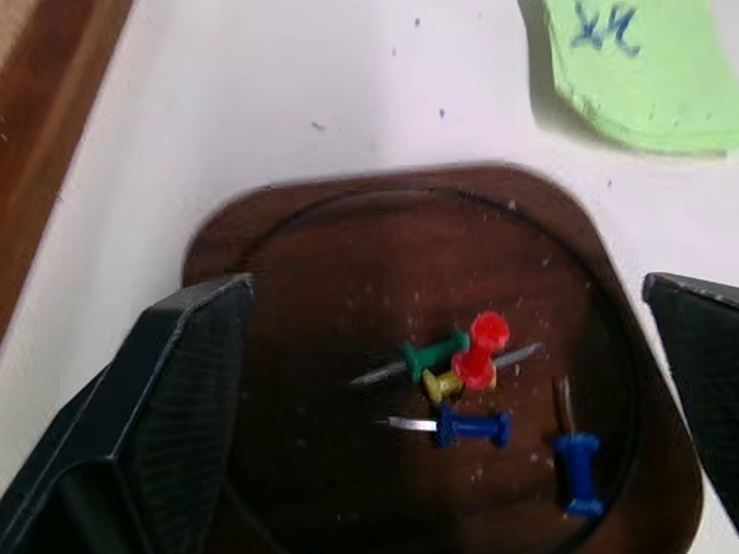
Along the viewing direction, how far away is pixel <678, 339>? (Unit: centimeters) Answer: 9.3
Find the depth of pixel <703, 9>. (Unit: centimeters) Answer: 22.6
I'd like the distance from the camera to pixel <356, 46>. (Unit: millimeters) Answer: 212
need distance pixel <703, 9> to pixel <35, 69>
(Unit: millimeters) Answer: 244
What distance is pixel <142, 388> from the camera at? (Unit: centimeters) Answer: 6.4
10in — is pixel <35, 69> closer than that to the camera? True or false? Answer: true
